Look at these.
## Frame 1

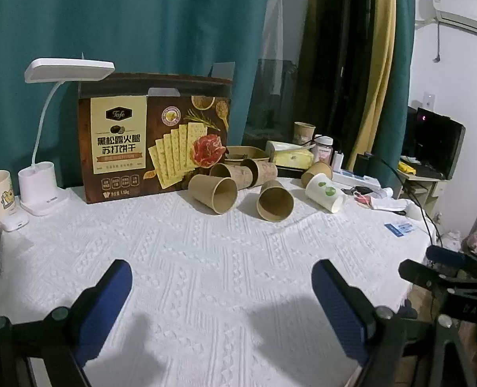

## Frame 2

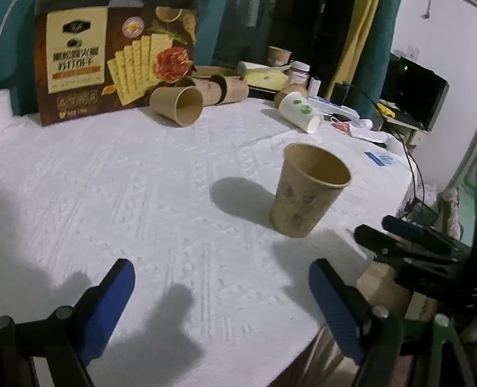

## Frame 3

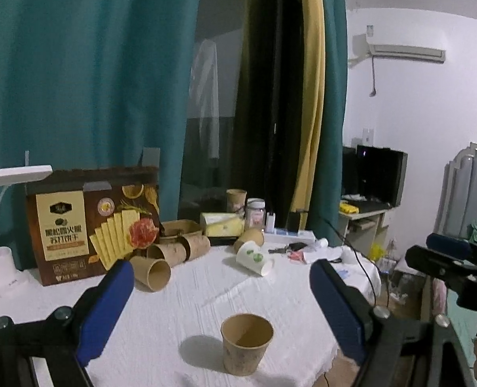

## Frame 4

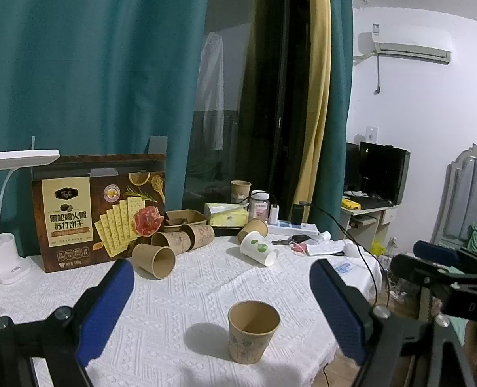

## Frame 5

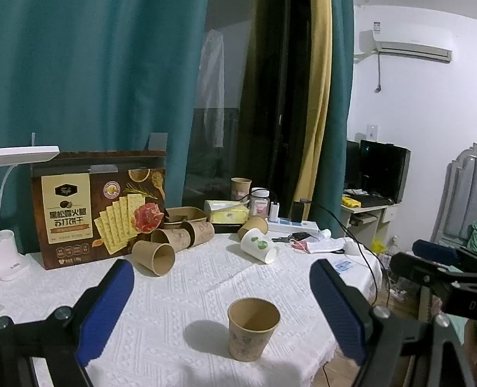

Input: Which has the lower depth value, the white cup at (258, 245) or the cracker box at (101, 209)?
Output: cracker box
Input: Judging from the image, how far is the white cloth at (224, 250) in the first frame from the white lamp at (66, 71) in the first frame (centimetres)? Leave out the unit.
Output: 36.9
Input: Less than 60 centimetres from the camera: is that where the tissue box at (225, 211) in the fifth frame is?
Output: No.
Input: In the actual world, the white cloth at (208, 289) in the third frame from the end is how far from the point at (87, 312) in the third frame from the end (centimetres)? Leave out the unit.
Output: 49.0
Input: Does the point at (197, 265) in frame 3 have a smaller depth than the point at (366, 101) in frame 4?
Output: Yes.
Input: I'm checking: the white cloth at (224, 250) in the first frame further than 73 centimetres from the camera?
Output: No.
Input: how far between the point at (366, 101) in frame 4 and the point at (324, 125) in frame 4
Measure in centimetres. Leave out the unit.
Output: 121.5
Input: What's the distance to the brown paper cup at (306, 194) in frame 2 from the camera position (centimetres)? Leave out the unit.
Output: 21.7
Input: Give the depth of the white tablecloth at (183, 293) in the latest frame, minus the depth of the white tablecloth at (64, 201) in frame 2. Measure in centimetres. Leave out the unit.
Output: 23.2
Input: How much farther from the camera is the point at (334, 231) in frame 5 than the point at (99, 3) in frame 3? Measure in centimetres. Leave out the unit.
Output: 91.0
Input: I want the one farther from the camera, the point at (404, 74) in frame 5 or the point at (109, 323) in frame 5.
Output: point at (404, 74) in frame 5
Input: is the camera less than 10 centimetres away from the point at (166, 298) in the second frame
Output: No.
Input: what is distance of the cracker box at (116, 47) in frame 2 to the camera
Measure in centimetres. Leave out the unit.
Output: 34.5
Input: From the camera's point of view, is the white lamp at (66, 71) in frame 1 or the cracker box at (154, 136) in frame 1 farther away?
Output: cracker box
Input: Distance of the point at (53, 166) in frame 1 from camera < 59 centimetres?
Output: Yes.
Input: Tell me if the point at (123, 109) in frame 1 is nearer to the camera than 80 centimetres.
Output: Yes.
